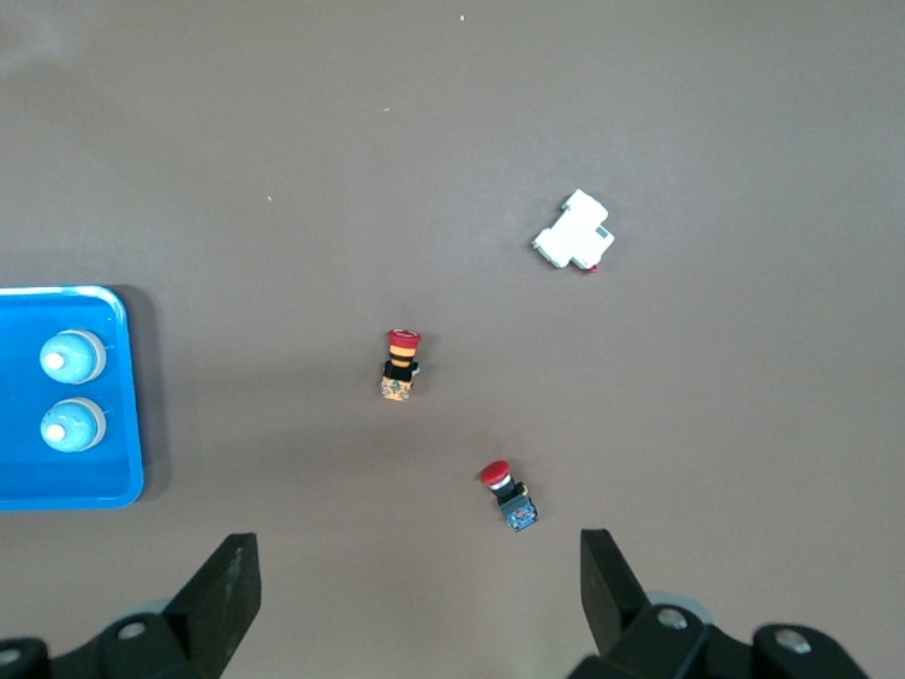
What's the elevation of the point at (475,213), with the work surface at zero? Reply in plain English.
Its height is 0.0 centimeters.

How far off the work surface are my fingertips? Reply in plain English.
The tips are 48.3 centimeters up.

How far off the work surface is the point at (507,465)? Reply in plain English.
Its height is 1.8 centimeters.

